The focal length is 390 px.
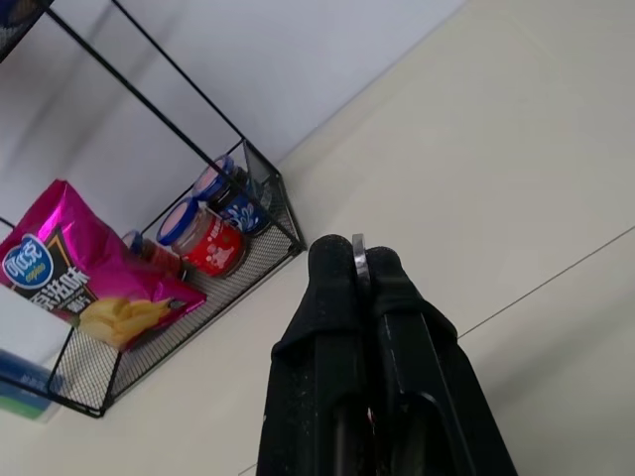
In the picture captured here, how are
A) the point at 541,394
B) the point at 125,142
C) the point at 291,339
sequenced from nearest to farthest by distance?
the point at 291,339 → the point at 541,394 → the point at 125,142

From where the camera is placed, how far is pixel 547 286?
200 mm

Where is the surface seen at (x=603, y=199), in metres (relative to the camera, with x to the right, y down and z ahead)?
(0.157, -0.020, 0.211)

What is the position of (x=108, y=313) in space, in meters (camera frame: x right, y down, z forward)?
(-0.209, 0.078, 0.395)

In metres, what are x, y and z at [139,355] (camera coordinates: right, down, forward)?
(-0.201, 0.136, 0.448)

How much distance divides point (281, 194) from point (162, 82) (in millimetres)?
207

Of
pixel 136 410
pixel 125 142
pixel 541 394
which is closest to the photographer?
pixel 541 394

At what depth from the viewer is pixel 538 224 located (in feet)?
0.746

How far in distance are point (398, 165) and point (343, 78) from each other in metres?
0.223

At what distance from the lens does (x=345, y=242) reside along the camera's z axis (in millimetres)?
98

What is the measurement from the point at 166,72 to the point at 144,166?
0.130 meters

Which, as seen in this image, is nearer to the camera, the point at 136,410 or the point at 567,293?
the point at 567,293

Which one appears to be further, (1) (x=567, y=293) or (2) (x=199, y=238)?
(2) (x=199, y=238)

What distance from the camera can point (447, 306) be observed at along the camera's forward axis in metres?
0.231

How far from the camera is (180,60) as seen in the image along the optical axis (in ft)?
1.557

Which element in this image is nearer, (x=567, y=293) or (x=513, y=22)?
(x=567, y=293)

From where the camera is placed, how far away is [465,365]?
6.4cm

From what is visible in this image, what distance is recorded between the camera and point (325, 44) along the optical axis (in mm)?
501

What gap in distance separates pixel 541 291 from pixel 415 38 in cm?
43.3

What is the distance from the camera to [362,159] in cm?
41.4

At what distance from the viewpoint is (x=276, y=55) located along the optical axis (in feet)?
1.622

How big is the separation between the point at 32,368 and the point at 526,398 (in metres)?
0.578

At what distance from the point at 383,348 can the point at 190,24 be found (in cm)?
50.0
